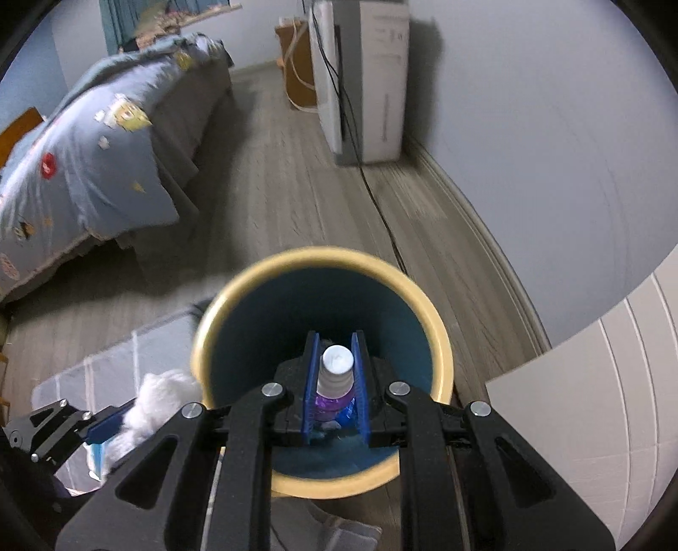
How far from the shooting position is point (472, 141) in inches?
19.89

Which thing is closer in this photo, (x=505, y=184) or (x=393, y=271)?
(x=393, y=271)

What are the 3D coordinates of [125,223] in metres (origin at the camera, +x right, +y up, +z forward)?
(-0.494, 0.129, 0.455)

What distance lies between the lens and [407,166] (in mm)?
822

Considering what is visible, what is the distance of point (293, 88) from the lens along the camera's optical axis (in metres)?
1.071

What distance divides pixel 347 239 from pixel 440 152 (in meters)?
0.392

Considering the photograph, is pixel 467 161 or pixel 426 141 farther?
pixel 426 141

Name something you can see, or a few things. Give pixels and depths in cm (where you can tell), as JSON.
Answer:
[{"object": "bed", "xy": [98, 144]}, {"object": "white appliance", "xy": [373, 85], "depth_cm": 59.8}]

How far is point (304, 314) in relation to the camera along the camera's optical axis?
14.09 inches

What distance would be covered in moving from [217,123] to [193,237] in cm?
93.2

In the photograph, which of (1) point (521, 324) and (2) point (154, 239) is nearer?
(1) point (521, 324)

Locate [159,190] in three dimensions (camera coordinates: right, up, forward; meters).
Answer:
(-0.386, 0.191, 0.452)

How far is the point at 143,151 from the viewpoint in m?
0.375

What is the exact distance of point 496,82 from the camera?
1.108ft

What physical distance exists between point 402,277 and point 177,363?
281 mm

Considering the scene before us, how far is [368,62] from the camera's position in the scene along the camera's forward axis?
53.3cm

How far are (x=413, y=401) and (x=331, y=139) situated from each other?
902 mm

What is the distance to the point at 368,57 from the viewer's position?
518 mm
